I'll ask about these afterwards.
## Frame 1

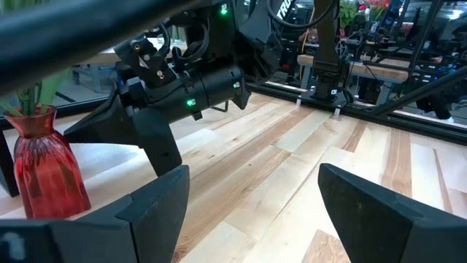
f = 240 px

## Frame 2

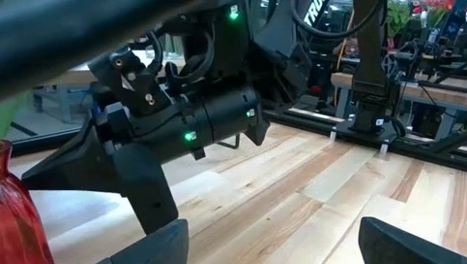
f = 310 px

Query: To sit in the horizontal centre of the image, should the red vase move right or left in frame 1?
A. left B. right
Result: B.
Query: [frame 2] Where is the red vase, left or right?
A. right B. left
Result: B.
